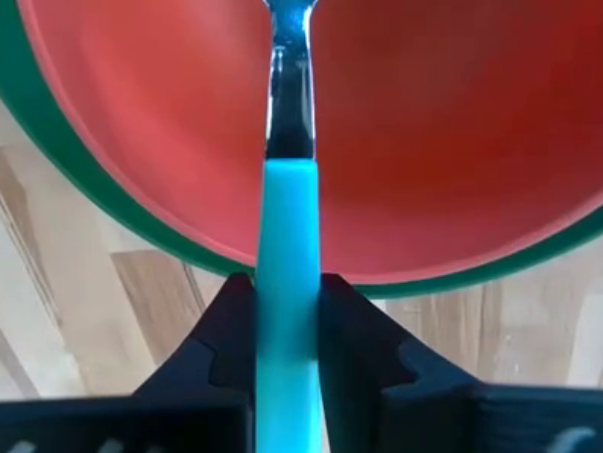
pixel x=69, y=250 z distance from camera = 9.5 in
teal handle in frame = yes
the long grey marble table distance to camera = no long grey marble table visible
